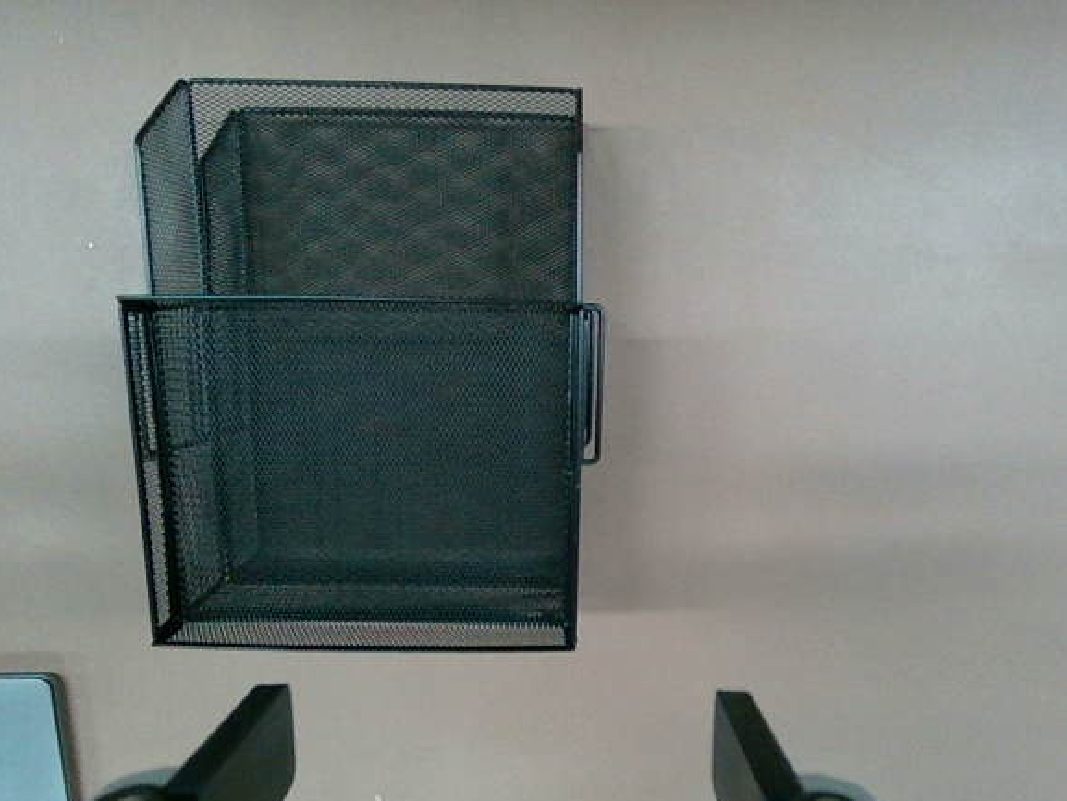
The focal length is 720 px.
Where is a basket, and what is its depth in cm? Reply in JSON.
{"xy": [365, 341], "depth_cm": 52.5}
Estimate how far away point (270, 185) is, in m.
0.51
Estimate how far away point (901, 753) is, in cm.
60.0
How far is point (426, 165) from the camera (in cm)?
51.0
